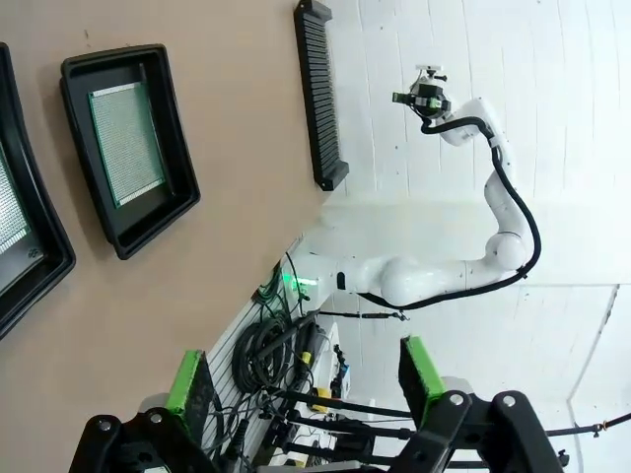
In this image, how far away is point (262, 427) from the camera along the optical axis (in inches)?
35.25

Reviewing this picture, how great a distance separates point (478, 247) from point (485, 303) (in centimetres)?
44.7

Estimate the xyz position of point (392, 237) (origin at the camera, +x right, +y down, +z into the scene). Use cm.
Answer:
(48.0, -1.5, 212.3)

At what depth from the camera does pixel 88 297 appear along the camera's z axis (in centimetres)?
28.2

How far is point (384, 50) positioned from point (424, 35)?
23.8cm

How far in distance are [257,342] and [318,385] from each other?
429 millimetres

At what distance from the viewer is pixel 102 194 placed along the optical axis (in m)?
0.28

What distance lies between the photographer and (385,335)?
253.0cm

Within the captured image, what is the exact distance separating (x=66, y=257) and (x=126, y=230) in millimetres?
96

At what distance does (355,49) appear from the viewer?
1759 millimetres

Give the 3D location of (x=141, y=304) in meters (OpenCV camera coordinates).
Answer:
(-0.185, 0.068, 0.350)

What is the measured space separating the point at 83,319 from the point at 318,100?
72.1 cm

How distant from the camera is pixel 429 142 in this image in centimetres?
184.7

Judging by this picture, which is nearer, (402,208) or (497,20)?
(497,20)

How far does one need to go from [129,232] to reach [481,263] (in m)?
0.90

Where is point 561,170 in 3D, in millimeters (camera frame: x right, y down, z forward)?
(1403, -394, 1652)

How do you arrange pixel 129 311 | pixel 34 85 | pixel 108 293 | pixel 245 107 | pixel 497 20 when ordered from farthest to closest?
pixel 497 20 → pixel 245 107 → pixel 129 311 → pixel 108 293 → pixel 34 85

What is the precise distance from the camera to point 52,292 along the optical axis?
0.797ft

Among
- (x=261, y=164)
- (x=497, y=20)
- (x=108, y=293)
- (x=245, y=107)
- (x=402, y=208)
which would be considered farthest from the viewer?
(x=402, y=208)

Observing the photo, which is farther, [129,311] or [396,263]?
[396,263]

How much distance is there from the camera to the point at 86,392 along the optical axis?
267 mm

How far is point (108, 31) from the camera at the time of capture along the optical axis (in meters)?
0.27

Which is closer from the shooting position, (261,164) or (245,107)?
(245,107)
